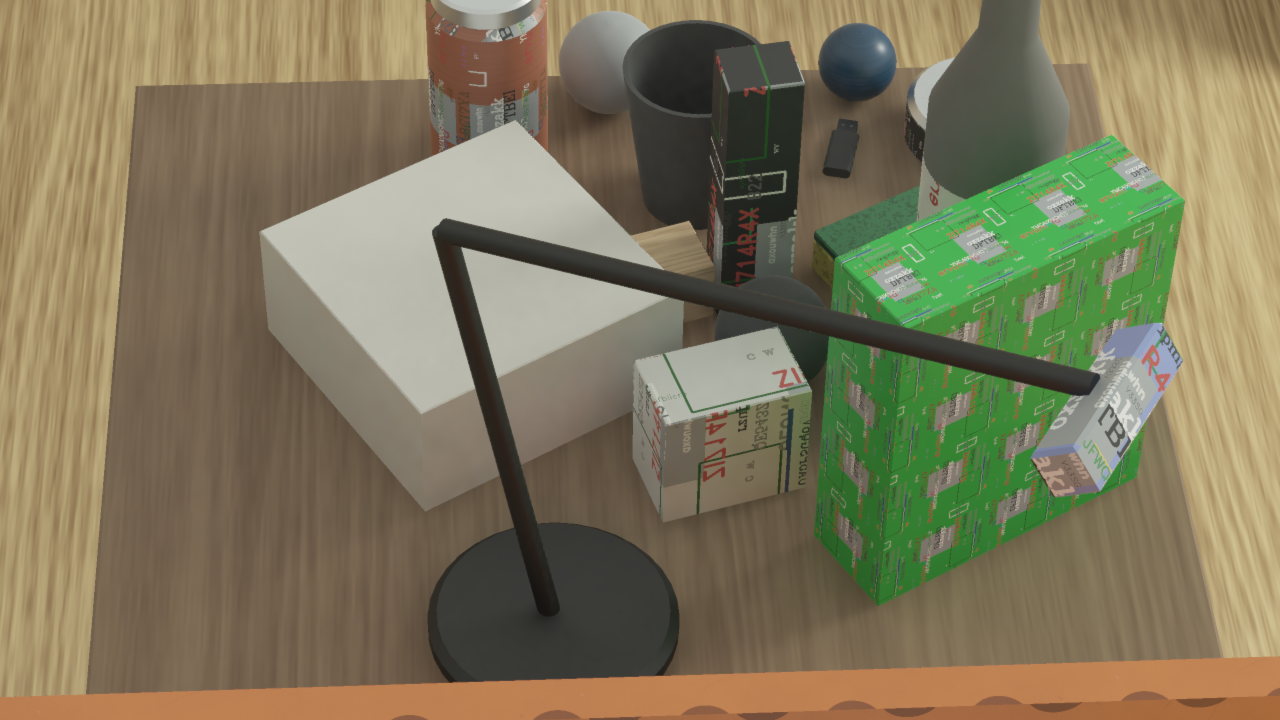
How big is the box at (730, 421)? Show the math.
Real size ≈ 10.5 cm
Endpoints: (632, 445), (810, 403)
Apparent size = sqrt((810 - 632)^2 + (445 - 403)^2) = 183 px
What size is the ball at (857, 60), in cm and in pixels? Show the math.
Real size ≈ 4.8 cm
Endpoints: (857, 23), (857, 101)
Apparent size = 101 - 23 = 78 px
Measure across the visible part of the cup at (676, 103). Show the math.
Real size ≈ 11.6 cm
Endpoints: (646, 207), (701, 20)
Apparent size = sqrt((701 - 646)^2 + (207 - 20)^2) = 195 px
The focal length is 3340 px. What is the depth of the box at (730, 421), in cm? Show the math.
Depth = focal length * real size / apparent size = 3340 * 10.5 / 183 = 191.6 cm
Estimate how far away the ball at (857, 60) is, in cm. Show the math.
Depth = focal length * real size / apparent size = 3340 * 4.8 / 78 = 205.5 cm
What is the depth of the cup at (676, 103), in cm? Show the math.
Depth = focal length * real size / apparent size = 3340 * 11.6 / 195 = 198.7 cm
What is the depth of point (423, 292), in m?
1.839
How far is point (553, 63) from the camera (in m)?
3.209
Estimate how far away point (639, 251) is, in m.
1.865
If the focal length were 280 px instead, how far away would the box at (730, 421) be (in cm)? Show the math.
Depth = focal length * real size / apparent size = 280 * 10.5 / 183 = 16.1 cm
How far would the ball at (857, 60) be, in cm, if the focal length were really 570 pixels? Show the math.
Depth = focal length * real size / apparent size = 570 * 4.8 / 78 = 35.1 cm
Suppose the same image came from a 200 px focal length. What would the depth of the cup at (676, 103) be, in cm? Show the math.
Depth = focal length * real size / apparent size = 200 * 11.6 / 195 = 11.9 cm
